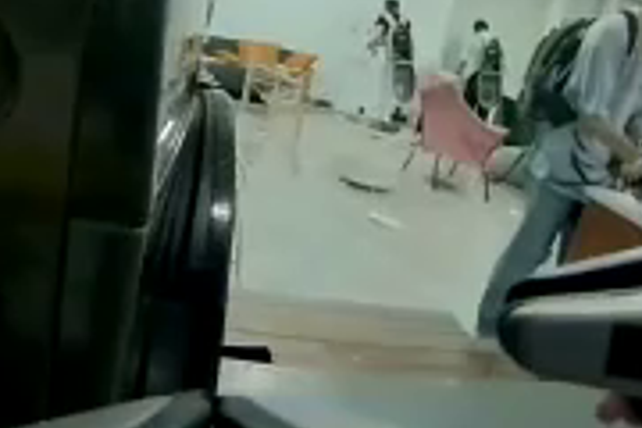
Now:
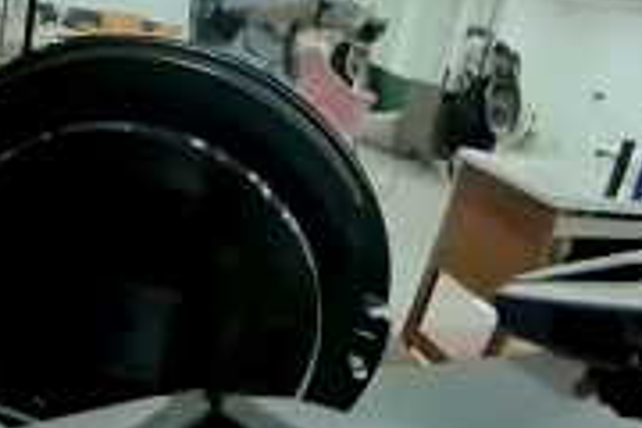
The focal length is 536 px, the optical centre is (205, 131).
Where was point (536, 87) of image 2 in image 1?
out of view
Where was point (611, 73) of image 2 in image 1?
out of view
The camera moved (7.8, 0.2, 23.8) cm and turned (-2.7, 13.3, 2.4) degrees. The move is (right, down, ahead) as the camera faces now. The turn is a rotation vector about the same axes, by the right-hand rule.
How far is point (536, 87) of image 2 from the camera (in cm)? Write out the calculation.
In image 1: out of view, so can't triangulate
Depth by eye ≈ 527.5 cm
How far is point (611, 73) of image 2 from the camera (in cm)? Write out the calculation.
In image 1: out of view, so can't triangulate
Depth by eye ≈ 503.4 cm
